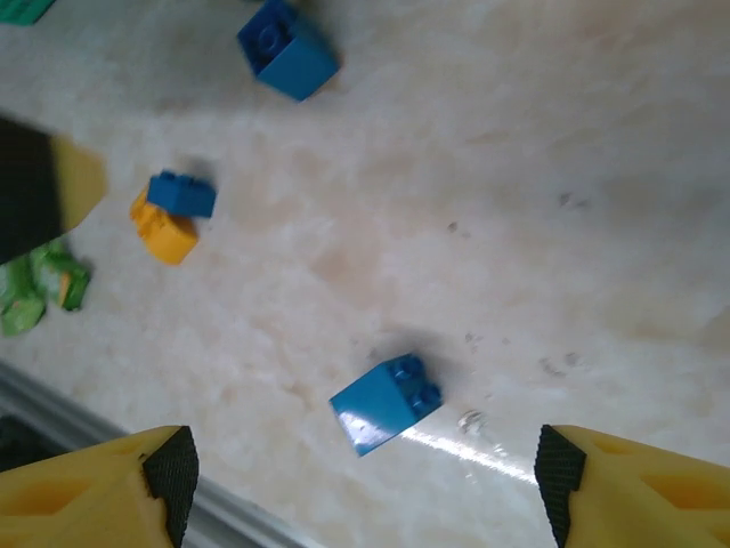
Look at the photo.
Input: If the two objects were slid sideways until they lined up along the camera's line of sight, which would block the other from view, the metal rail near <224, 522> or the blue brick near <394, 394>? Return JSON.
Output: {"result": "the blue brick"}
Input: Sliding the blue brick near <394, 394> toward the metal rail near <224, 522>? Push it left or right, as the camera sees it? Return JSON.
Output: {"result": "left"}
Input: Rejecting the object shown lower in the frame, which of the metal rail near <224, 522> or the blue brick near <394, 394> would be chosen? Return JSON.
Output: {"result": "the blue brick"}
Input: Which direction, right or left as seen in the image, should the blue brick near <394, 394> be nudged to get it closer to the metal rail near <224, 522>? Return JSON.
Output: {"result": "left"}
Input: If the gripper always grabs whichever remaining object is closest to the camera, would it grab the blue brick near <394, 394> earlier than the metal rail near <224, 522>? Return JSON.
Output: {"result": "yes"}
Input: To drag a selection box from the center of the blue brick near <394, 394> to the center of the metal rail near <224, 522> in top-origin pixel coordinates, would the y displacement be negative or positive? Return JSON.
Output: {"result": "positive"}
